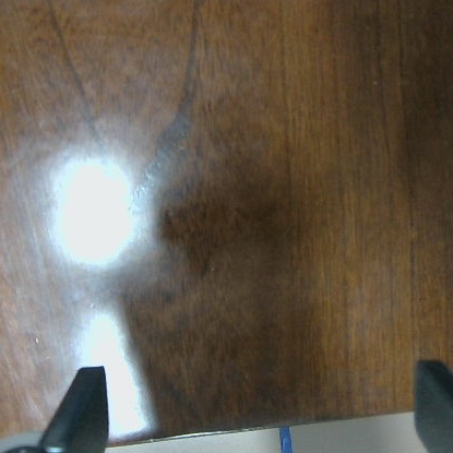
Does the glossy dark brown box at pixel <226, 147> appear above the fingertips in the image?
yes
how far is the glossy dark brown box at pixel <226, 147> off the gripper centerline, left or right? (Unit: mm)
left by 9
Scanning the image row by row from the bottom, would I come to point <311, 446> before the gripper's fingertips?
yes
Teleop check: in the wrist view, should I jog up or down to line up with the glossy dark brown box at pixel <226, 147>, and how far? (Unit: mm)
up by 70
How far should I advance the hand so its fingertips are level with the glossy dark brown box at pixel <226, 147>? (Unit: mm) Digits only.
64
